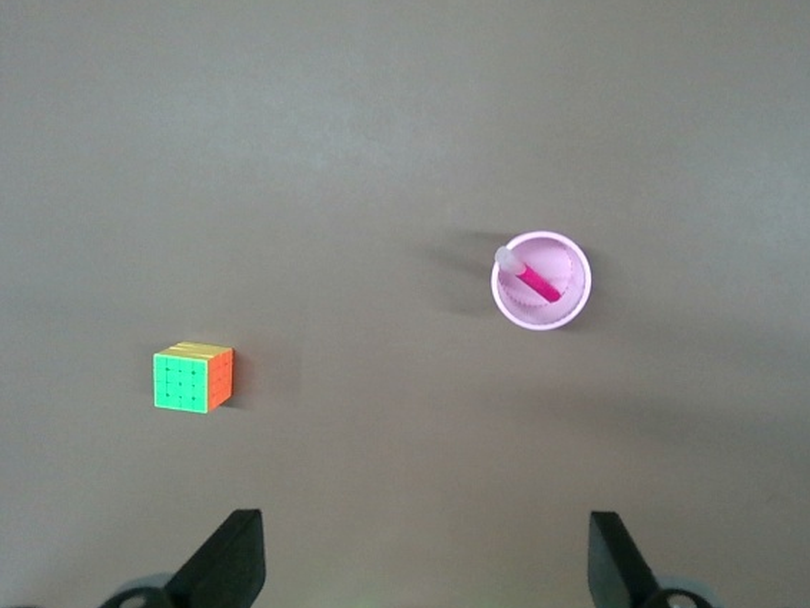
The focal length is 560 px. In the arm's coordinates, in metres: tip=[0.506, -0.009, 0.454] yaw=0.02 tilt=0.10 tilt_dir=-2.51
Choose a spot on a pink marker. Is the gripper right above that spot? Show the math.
Pink marker: pixel (507, 259)
Where the gripper would land: (485, 333)
Gap right in the image ≈ 0.024 m
Gap up in the image ≈ 0.082 m
Image right, in the arm's axes = (cos(yaw), sin(yaw)) = (cos(0.02), sin(0.02)) = (1.000, 0.020)
Image up, in the arm's axes = (-sin(yaw), cos(yaw)) = (-0.020, 1.000)
Move = gap right * image right + gap up * image up = 0.024 * (1.000, 0.020) + 0.082 * (-0.020, 1.000) = (0.022, 0.082) m
Goal = tip + move = (0.506, -0.009) + (0.022, 0.082) = (0.528, 0.073) m
Length of the move = sqrt(0.022^2 + 0.082^2) = 0.085 m
Lined up (within 0.02 m)? 0.085 >= 0.02, so no
